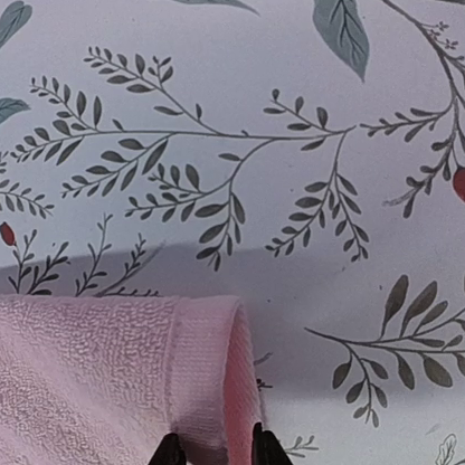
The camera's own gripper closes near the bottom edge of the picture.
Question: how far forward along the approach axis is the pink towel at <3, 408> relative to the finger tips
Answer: Close to 2.1 cm.

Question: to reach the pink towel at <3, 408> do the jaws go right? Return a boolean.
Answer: False

